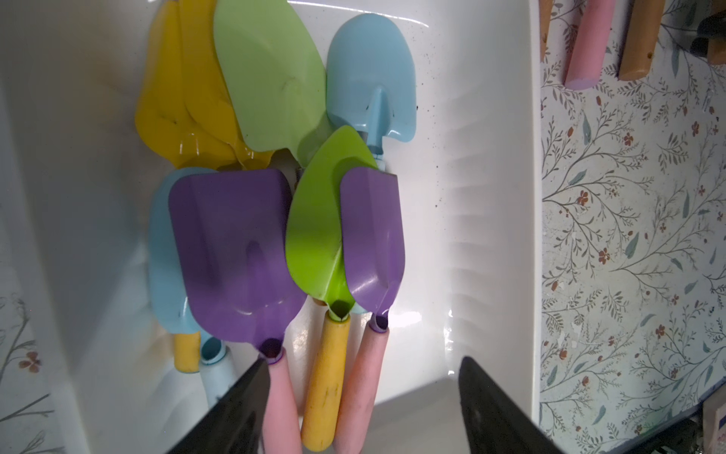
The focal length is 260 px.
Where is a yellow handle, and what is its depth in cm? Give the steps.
Position in the image: (329, 367)
Endpoints: (310, 380), (342, 385)
Size in pixels = sqrt((342 - 310)**2 + (385 - 380)**2) = 32 px
Physical size ~ 2.1 cm
Distance = focal length * physical size / size in pixels = 260 * 2.1 / 32 = 17.1 cm
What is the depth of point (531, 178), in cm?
15.7
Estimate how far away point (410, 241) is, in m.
0.209
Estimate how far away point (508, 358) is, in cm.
18.8
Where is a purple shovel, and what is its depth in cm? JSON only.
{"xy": [228, 209], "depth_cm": 13.2}
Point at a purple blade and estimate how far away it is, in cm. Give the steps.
Position in the image: (374, 252)
Endpoints: (368, 168), (378, 315)
Size in pixels = sqrt((378 - 368)**2 + (315 - 168)**2) = 147 px
Physical size ~ 8.7 cm
Distance = focal length * physical size / size in pixels = 260 * 8.7 / 147 = 15.4 cm
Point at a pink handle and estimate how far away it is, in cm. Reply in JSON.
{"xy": [361, 385], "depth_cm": 17.4}
